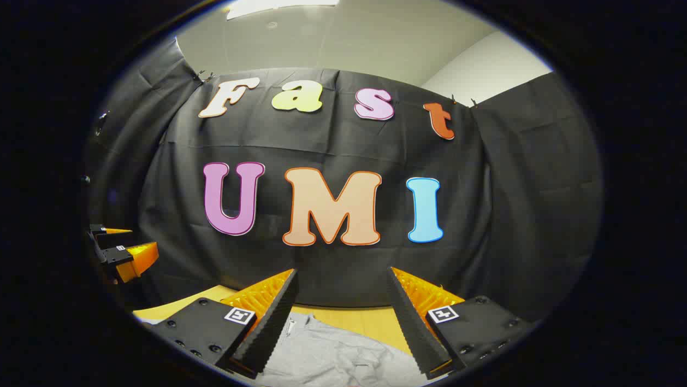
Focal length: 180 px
Seen from the camera, the surface at <212, 289> lies at a depth of 0.51 meters.
Measured from the camera, the surface at <448, 249> is 0.63 meters away.
The distance from the camera to the surface at <286, 242> is 0.60 meters.
The segment joining the surface at <448, 249> and the surface at <307, 186> has a length of 0.66 meters.
Seen from the camera, the surface at <295, 83> lies at a depth of 0.73 meters.
The actual distance between the surface at <212, 289> and the surface at <397, 212> is close to 0.93 meters.
